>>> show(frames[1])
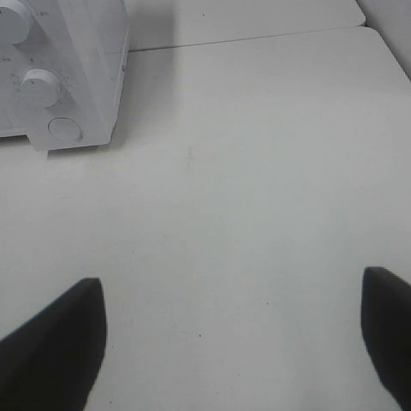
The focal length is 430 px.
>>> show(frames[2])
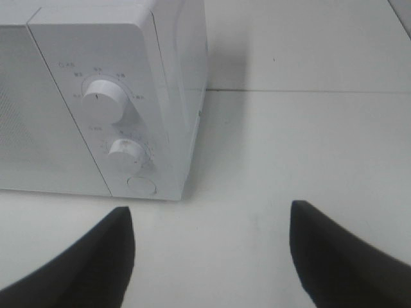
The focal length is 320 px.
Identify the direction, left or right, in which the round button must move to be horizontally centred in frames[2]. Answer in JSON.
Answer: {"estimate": "right"}
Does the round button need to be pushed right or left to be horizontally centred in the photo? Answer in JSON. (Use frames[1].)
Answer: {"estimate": "right"}
